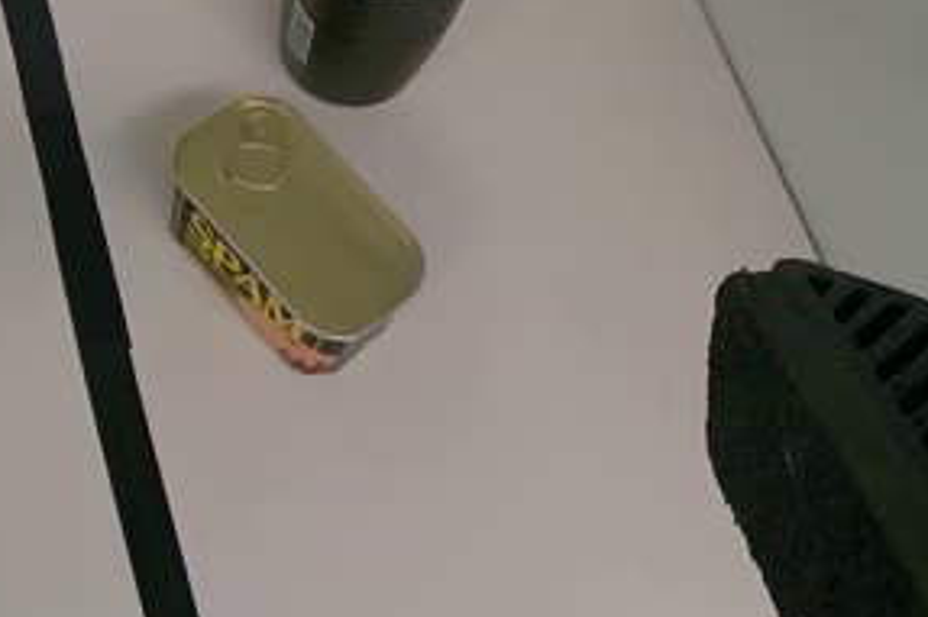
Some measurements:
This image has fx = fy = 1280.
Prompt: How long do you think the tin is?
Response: 4 inches

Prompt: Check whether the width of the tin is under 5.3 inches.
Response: Yes

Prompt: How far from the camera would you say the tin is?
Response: 18 inches

